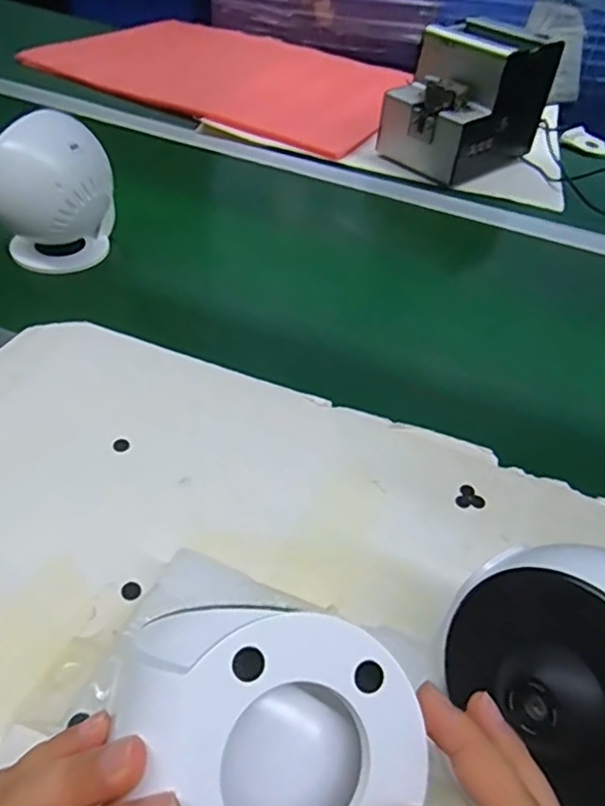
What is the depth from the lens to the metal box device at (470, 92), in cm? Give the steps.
Edge pixels: (491, 22), (440, 185)
Actual size across the view ≈ 21.8 cm
Size in the image = √((491 - 440)² + (185 - 22)²) = 171 px
Focal length ≈ 610 px
Depth = focal length · actual size / size in the image = 610 · 21.8 / 171 = 77.8 cm
